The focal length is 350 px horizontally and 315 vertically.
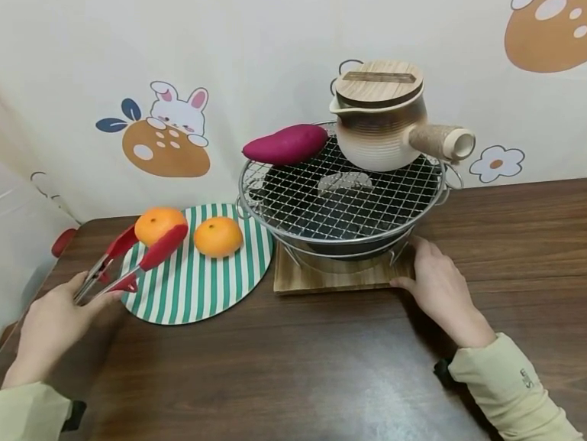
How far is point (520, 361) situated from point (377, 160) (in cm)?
27.6

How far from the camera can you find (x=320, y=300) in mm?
522

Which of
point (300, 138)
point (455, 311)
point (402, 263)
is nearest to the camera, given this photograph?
point (455, 311)

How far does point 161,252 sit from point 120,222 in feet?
0.864

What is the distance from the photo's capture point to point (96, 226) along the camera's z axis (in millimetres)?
721

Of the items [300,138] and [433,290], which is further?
[300,138]

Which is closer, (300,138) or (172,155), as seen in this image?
(300,138)

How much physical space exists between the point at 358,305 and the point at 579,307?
293 millimetres

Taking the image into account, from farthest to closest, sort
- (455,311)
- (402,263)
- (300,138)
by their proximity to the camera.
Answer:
1. (402,263)
2. (300,138)
3. (455,311)

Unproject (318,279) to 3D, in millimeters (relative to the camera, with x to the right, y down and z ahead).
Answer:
(36, 93, 514)

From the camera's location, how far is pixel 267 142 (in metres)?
0.454

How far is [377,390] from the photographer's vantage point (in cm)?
43.1

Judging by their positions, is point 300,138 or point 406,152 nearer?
point 406,152

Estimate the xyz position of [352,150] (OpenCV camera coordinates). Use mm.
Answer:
(73, -96, 427)

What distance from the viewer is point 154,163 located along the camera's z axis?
1.941 feet

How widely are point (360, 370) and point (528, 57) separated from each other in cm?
49.3

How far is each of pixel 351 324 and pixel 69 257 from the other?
513 millimetres

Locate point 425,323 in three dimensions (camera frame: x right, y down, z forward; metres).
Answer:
(0.179, 0.154, 0.476)

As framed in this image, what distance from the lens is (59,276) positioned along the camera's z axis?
2.097ft

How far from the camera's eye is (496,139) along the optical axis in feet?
1.761

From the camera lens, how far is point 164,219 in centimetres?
56.3

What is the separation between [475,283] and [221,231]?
1.287 feet

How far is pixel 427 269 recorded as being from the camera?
0.426m
